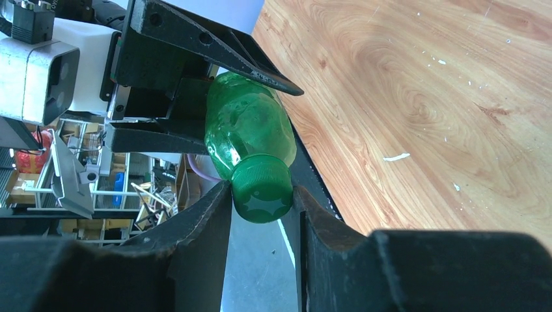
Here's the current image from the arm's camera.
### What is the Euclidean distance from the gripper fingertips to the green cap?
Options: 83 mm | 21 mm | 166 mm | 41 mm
21 mm

